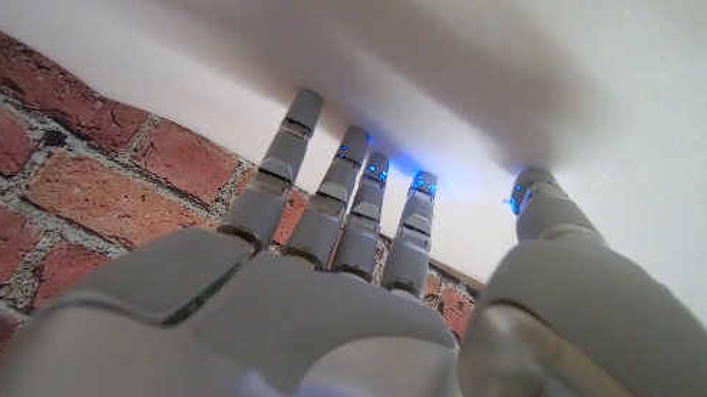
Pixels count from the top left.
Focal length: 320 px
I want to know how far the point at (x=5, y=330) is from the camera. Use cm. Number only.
28.7
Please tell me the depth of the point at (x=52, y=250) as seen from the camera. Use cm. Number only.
30.7
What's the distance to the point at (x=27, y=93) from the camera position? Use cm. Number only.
32.1
